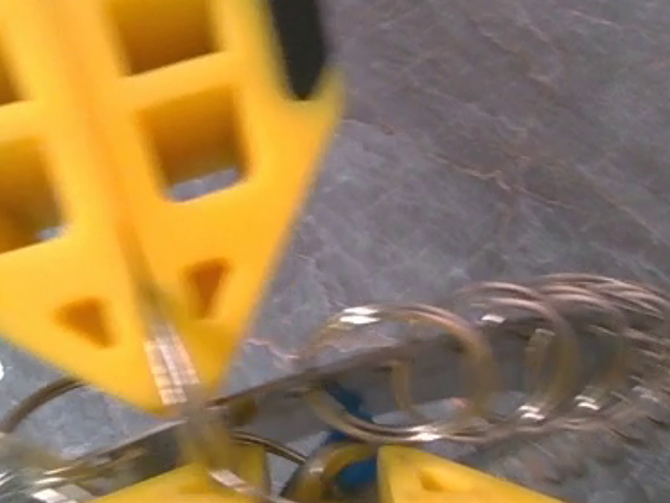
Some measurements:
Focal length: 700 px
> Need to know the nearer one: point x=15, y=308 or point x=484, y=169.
Point x=15, y=308.
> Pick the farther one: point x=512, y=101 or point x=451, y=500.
Point x=512, y=101.
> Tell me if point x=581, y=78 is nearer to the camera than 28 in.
Yes.
